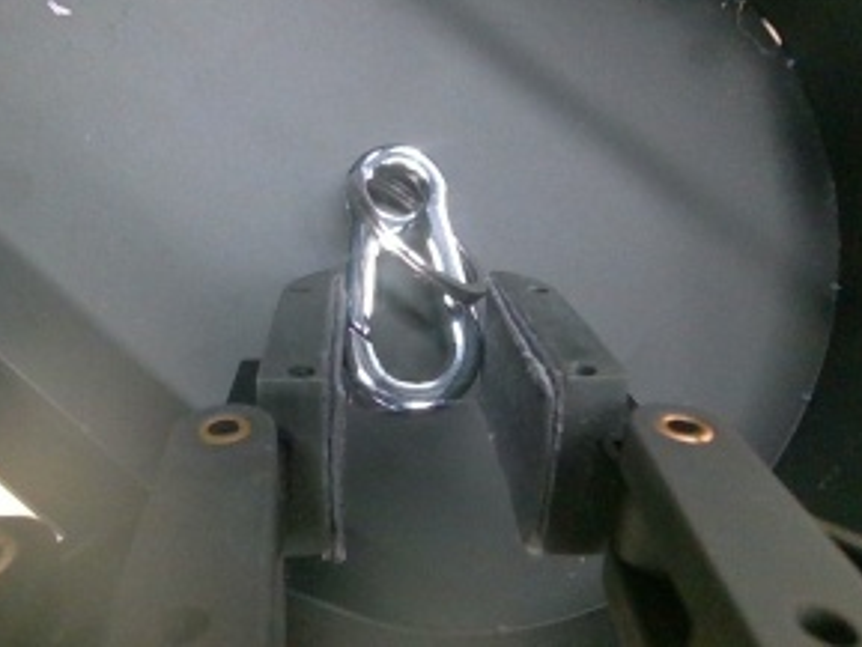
The width across the small silver carabiner clip works out to 2.2 cm.
The estimated depth of the small silver carabiner clip from the camera is 11.5 cm.
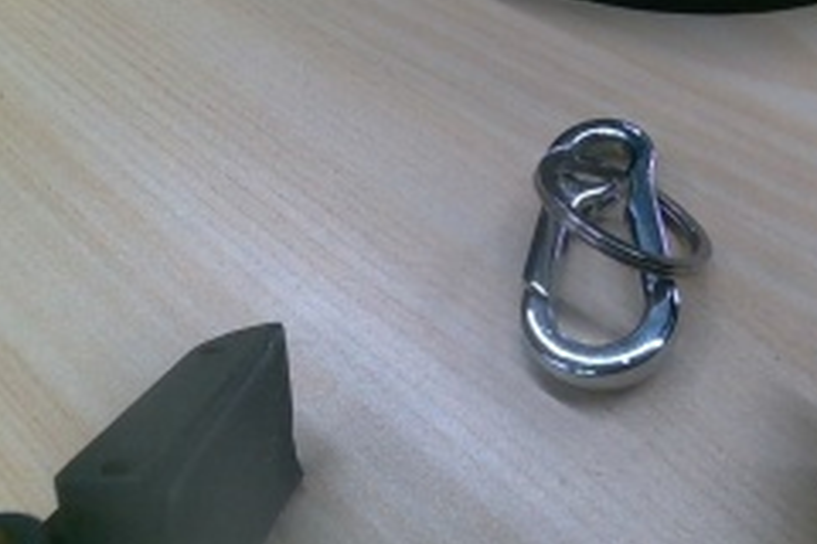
The estimated depth of the small silver carabiner clip from the camera is 12.8 cm.
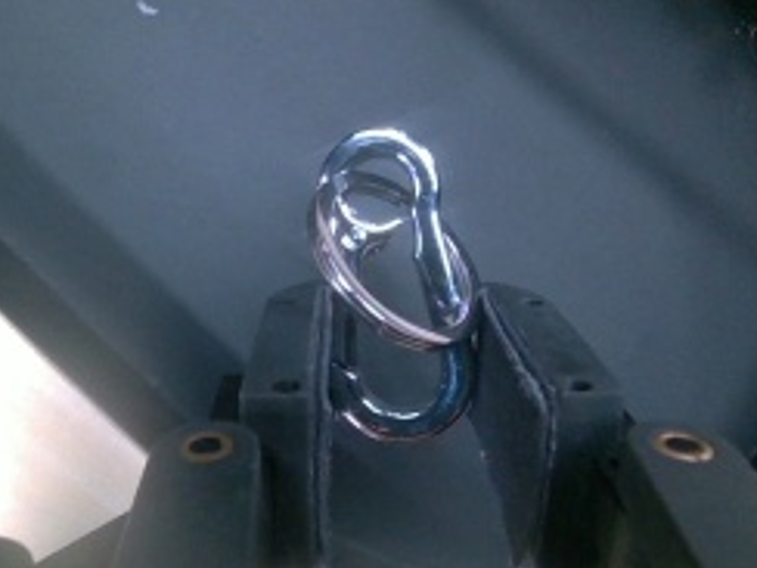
The estimated depth of the small silver carabiner clip from the camera is 12.2 cm.
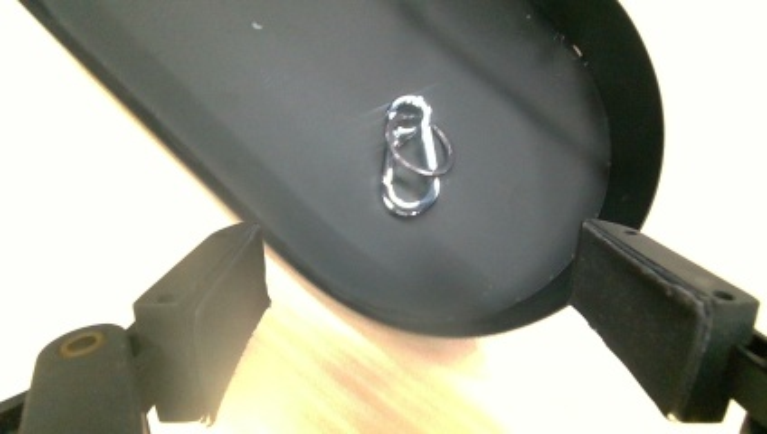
The estimated depth of the shiny silver snap hook from the camera is 16.4 cm.
